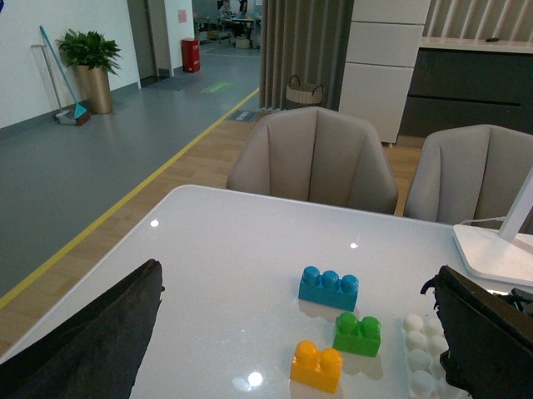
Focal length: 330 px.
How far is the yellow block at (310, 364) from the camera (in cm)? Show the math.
True size ≈ 6.0 cm
Endpoints: (293, 359), (340, 373)
Size in the image = √((340 - 293)² + (373 - 359)²) = 49 px
Distance = focal length × true size / size in the image = 330 × 6.0 / 49 = 40.4 cm
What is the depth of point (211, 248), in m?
0.703
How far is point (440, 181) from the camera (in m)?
0.881
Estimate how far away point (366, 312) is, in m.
0.556
